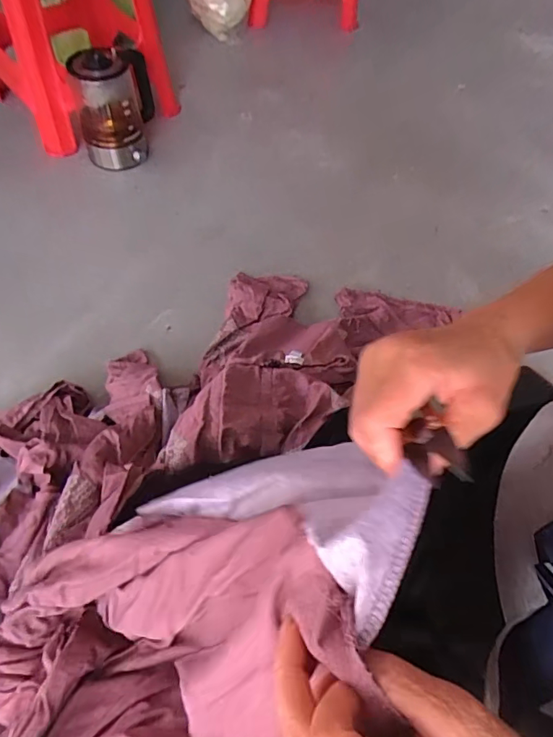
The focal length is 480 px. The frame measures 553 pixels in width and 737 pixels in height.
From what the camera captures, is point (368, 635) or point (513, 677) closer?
point (368, 635)

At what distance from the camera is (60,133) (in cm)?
101.4

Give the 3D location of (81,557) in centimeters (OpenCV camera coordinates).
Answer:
(-14.8, 14.3, 36.4)

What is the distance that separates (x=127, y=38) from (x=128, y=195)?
0.404 metres

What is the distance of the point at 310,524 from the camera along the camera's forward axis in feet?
0.809

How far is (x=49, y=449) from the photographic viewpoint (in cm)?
55.9

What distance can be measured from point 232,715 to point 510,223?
1083 mm

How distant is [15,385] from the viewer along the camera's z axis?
77.9 cm

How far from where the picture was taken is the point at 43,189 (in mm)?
1093

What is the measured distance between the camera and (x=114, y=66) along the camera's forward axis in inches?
36.23

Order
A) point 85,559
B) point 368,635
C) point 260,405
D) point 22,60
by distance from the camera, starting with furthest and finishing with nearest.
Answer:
point 22,60 > point 260,405 > point 85,559 > point 368,635

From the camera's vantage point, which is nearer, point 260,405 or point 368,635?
point 368,635

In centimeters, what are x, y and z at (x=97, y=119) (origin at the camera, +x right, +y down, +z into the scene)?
(-35.8, -49.9, 96.2)

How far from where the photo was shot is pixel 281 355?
0.711m

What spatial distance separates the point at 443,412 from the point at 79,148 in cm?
106.0

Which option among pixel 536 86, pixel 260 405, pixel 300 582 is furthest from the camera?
pixel 536 86

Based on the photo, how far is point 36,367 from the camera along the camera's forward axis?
2.597 feet

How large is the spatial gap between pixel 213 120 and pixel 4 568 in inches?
41.92

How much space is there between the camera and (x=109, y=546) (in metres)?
0.351

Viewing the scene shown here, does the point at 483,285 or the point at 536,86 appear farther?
the point at 536,86

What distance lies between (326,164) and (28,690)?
3.542 ft

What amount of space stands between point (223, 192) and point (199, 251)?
147mm

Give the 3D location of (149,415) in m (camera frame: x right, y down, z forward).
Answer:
(-0.163, 0.060, 0.616)
